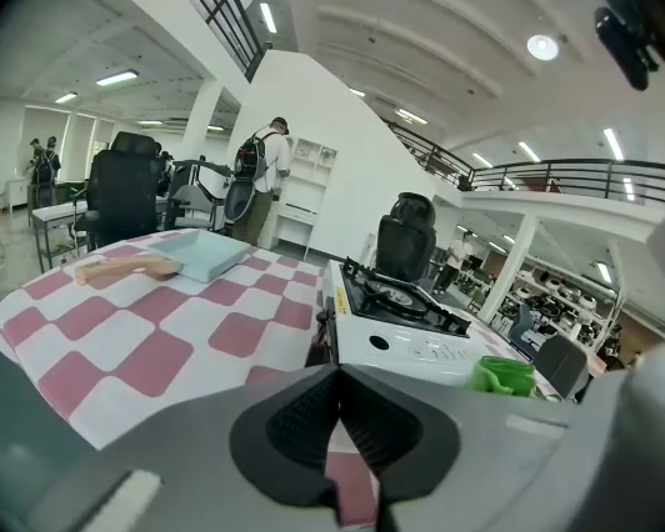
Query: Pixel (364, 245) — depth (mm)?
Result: 3418
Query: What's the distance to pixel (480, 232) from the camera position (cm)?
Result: 453.6
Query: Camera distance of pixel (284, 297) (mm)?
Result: 365
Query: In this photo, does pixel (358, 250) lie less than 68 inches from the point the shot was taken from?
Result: No
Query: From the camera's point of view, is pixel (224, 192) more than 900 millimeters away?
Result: Yes
